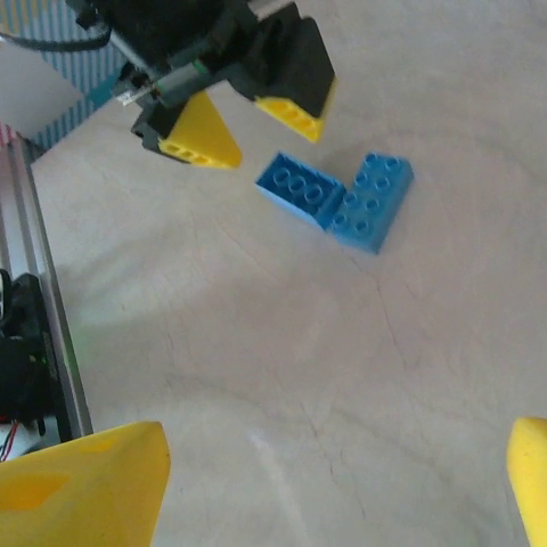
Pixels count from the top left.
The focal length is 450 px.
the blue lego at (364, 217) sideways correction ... right: 2.0 centimetres
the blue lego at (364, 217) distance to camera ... 28.9 centimetres
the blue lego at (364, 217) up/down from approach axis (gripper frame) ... down: 2.2 centimetres
